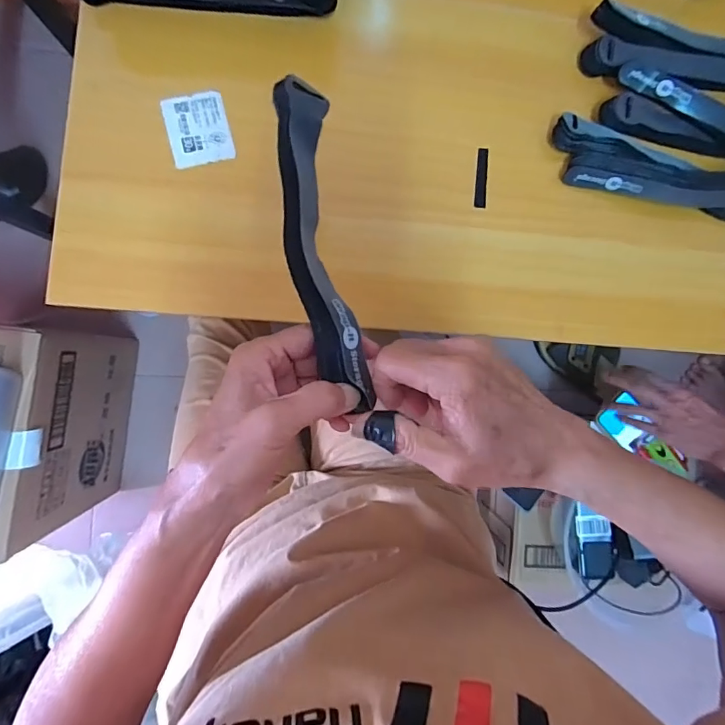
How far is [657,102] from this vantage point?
0.366 metres

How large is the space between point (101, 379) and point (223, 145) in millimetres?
516

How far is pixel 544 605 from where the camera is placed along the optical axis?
0.665 meters

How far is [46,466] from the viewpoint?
2.035 feet

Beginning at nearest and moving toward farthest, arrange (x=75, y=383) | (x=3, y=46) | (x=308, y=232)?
(x=308, y=232) → (x=75, y=383) → (x=3, y=46)

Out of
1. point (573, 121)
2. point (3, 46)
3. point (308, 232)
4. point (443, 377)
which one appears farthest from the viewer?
point (3, 46)

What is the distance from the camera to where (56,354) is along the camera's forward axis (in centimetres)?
59.7

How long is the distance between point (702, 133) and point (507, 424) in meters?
0.364

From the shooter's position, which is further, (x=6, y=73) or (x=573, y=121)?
(x=6, y=73)

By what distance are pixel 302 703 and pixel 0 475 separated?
53.2 centimetres

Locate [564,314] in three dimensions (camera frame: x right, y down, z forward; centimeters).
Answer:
(18.1, -4.4, 38.7)

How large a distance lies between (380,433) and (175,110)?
32.1cm

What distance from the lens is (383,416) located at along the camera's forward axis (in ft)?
0.762

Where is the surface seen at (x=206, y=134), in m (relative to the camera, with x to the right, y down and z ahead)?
(-0.129, -0.191, 0.364)

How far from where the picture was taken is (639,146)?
36.6cm

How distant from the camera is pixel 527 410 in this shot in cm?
22.8

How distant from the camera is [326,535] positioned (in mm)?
371

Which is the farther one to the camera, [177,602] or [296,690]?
[177,602]

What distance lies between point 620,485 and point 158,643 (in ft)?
0.909

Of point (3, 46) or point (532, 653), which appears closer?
point (532, 653)

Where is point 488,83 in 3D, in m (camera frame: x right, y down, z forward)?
(0.123, -0.270, 0.407)

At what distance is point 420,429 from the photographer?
0.751ft

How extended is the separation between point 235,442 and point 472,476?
119 mm
